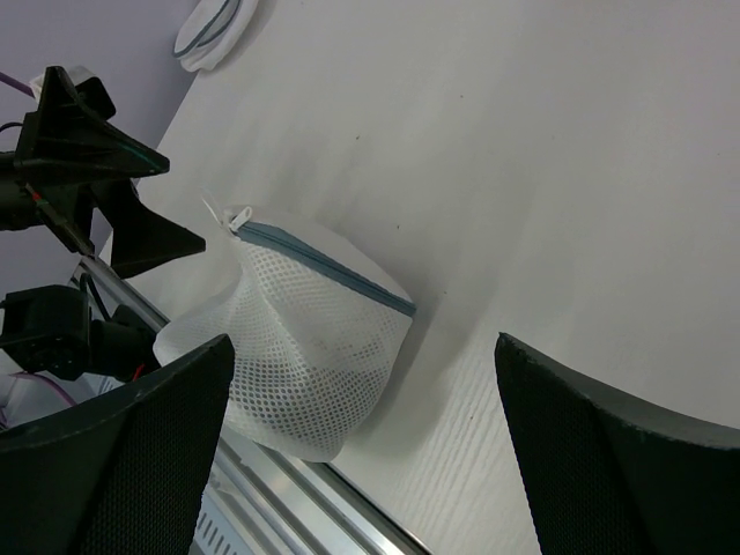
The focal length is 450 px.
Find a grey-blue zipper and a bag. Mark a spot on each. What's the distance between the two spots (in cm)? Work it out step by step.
Grey-blue zipper: at (266, 236), depth ~ 27.6 cm
Bag: at (315, 318), depth ~ 28.1 cm
Difference across the image ~ 5.8 cm
Depth difference = 28.1 - 27.6 = 0.5 cm
Straight-line distance = sqrt(difference across the image**2 + depth difference**2) = sqrt(5.8**2 + 0.5**2) = 5.8 cm
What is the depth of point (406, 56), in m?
0.478
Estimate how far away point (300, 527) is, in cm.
36.8
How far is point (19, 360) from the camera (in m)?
0.449
